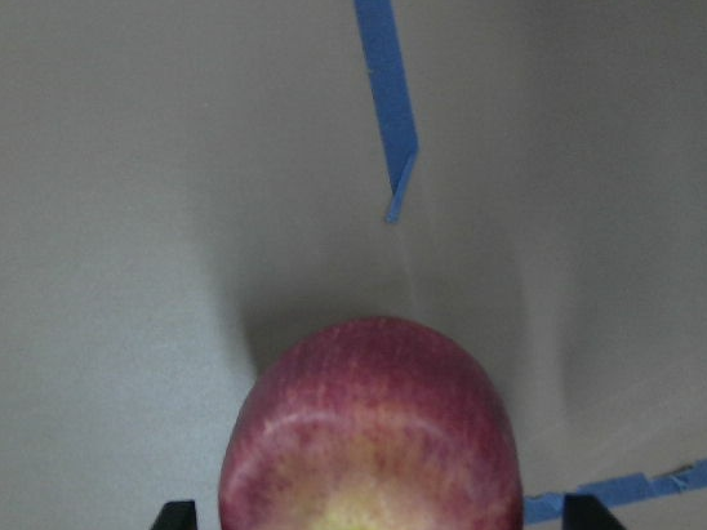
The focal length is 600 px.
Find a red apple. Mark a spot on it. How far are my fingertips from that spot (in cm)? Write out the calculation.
Where the fingertips would meet: pixel (375, 511), depth ≈ 16.0 cm
Red apple: pixel (370, 481), depth ≈ 12.2 cm
Ahead = object depth − fingertip depth = 12.2 − 16.0 = -3.8 cm
Right of the fingertips ≈ -0.4 cm
Down from the fingertips ≈ -2.0 cm
Total distance = √(ahead² + right² + down²) = √((-3.8)² + (-0.4)² + (-2.0)²) = 4.3 cm
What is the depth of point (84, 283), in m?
0.18
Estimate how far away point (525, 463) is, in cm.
18.7
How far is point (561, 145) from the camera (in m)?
0.17
